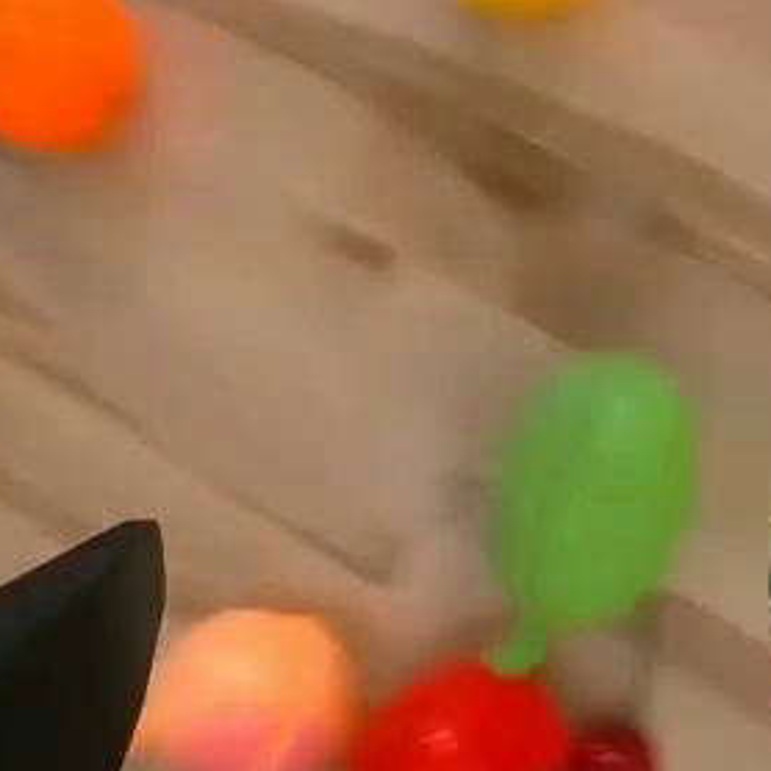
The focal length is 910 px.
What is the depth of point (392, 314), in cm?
26.0
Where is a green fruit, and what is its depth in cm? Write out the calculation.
Location: (594, 478)
Edges: (592, 621), (597, 355)
Apparent size = sqrt((597 - 592)**2 + (621 - 355)**2) = 266 px
Real size ~ 6.4 cm
Distance = focal length * real size / apparent size = 910 * 6.4 / 266 = 21.9 cm
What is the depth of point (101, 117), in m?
0.258
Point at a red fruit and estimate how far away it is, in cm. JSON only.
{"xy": [614, 752], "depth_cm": 23.5}
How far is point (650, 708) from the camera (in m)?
0.250
